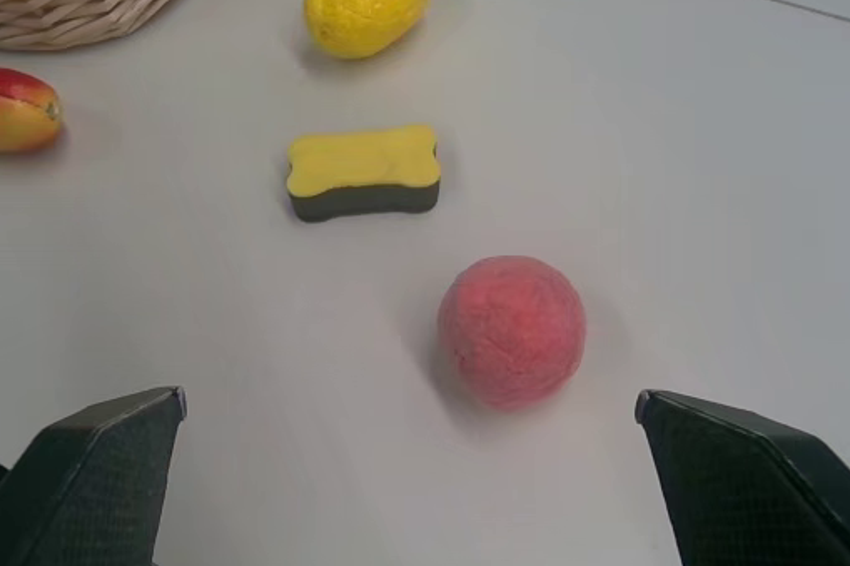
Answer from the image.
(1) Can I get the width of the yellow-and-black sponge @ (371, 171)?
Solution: 3.6 centimetres
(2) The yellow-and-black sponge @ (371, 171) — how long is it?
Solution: 6.9 centimetres
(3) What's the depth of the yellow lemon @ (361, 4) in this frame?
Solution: 31.7 centimetres
